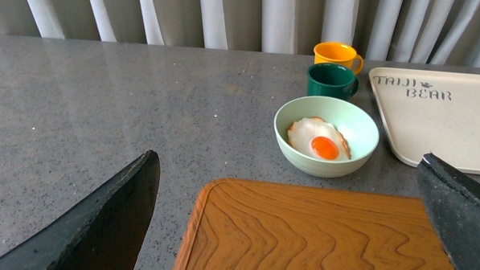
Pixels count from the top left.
With respect to the gripper tips, the lateral displacement of the wooden board near (322, 235) is 5.7 centimeters right.
In the gripper's frame, the wooden board near (322, 235) sits relative to its pointing line, up or down, at 21.4 centimeters down.
Along the tool axis, the wooden board near (322, 235) sits beyond the tool tip by 13.1 centimeters.
